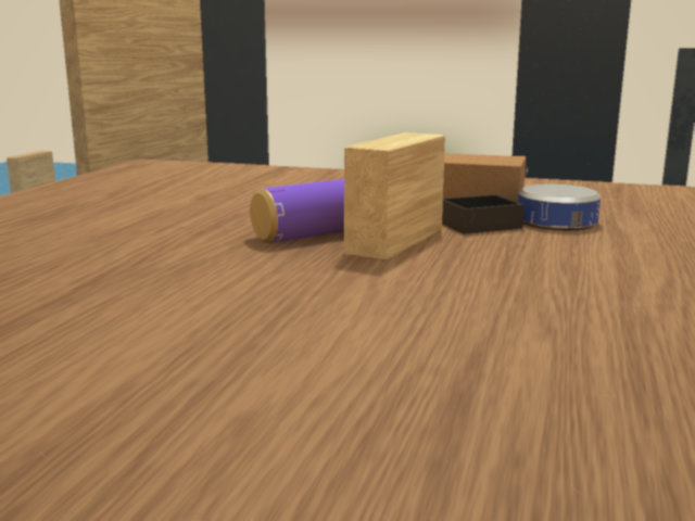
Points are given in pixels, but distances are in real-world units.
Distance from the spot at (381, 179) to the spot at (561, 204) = 0.221 m
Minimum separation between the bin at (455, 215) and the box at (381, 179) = 0.013 m
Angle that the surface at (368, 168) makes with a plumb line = 0 degrees
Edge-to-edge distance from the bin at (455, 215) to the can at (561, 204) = 0.008 m
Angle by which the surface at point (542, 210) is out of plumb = 0 degrees
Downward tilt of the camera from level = 16 degrees
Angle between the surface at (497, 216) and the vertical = 0 degrees
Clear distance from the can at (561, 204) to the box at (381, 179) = 0.092 m
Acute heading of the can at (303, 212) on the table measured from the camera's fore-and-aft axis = 57 degrees
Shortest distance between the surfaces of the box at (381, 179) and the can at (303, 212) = 0.006 m
